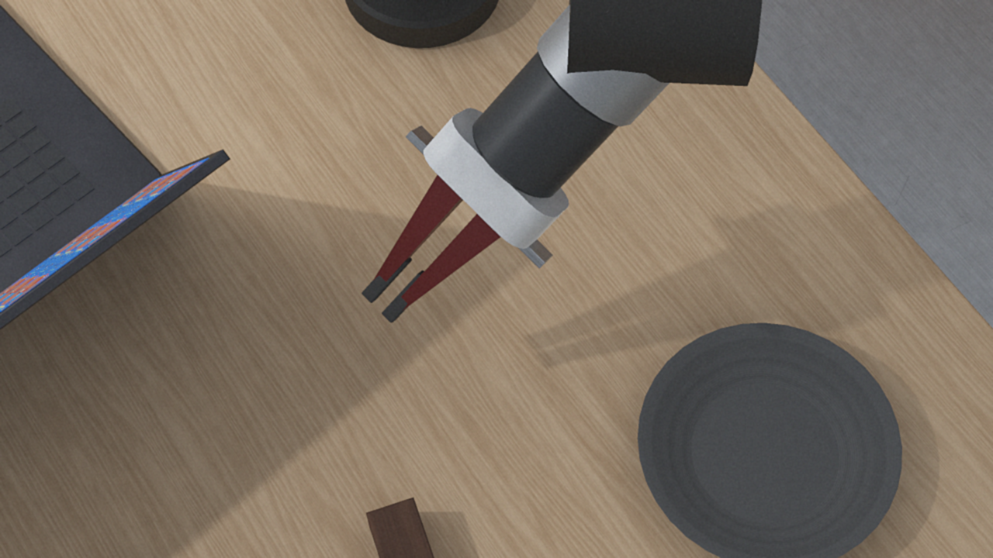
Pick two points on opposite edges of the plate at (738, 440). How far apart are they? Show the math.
Physical span: about 18.3 cm
Edge pixels: (638, 440), (901, 440)
Span in pixels = 901 - 638 = 263 px
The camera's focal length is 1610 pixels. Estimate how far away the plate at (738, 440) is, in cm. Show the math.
Distance = focal length * physical span / span in pixels = 1610 * 18.3 / 263 = 112.0 cm
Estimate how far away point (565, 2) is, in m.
1.31
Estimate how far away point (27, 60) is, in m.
1.27
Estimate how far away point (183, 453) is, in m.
1.14
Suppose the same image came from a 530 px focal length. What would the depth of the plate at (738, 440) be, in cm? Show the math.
Distance = focal length * physical span / span in pixels = 530 * 18.3 / 263 = 36.9 cm
